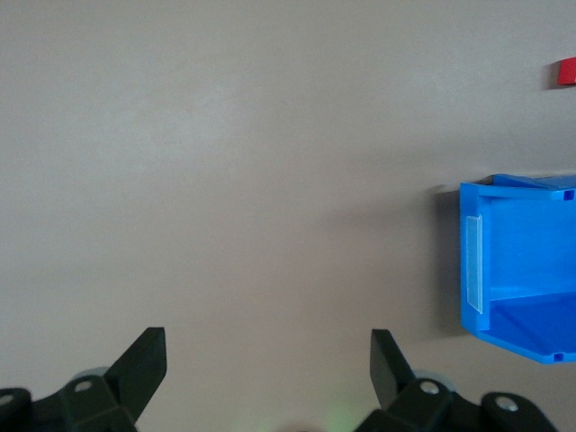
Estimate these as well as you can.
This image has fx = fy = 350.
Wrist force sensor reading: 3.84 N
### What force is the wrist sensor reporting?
3.84 N

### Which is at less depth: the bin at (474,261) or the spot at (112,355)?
Closer: the bin at (474,261)

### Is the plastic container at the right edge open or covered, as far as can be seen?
It is open, with its inside visible.

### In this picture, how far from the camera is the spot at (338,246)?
About 58.9 centimeters from the camera.

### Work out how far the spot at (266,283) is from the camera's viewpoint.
That's 60.4 centimeters.

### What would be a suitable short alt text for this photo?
Robot gripper above a plain surface with a plastic bin

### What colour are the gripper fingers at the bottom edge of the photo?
Black

